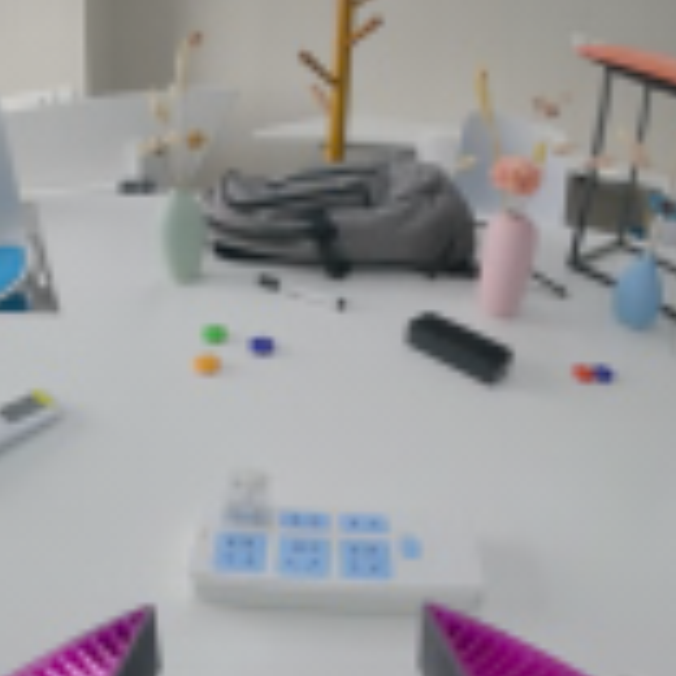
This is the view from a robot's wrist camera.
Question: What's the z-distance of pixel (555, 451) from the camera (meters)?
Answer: 0.565 m

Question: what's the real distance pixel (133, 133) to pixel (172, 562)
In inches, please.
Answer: 62.4 in

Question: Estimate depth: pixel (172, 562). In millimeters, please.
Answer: 397 mm

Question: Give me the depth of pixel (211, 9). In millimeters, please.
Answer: 2533 mm

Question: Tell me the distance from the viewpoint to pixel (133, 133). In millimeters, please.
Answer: 1644 mm

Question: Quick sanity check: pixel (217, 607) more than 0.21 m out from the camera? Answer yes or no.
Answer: yes

